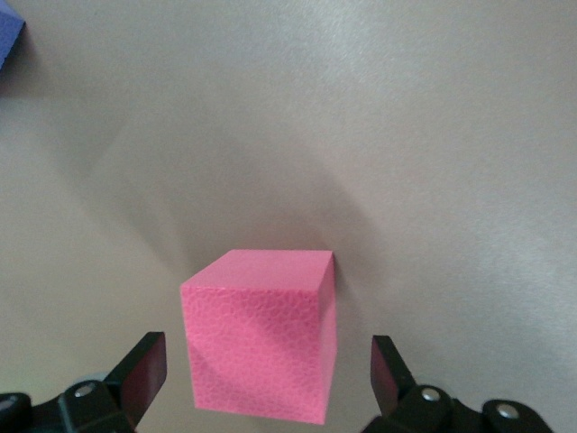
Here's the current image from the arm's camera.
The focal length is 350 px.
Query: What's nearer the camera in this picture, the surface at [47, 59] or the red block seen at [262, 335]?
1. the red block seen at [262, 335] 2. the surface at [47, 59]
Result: 1
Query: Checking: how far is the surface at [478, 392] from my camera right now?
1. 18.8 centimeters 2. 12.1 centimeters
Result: 1
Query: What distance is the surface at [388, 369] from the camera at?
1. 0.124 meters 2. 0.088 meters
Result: 1
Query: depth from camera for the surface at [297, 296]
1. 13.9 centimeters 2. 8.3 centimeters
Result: 1
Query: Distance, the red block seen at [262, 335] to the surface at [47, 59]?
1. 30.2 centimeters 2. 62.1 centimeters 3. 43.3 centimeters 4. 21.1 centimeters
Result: 4
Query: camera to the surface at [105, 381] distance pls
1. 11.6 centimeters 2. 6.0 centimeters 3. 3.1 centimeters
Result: 1
